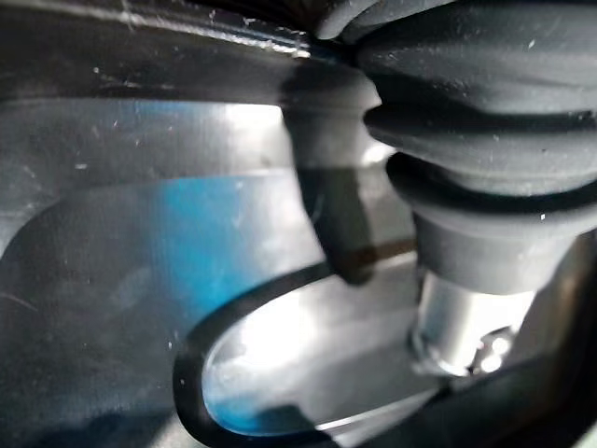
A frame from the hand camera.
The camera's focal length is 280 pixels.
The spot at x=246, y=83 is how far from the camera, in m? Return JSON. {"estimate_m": 0.110}
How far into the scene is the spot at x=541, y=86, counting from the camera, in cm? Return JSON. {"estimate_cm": 6.3}
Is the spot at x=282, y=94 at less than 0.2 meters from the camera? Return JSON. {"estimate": true}
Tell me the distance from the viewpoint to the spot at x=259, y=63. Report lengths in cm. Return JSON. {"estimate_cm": 10.3}
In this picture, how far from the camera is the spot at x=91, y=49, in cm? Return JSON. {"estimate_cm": 9.2}
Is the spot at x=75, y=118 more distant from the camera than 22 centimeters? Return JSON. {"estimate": false}
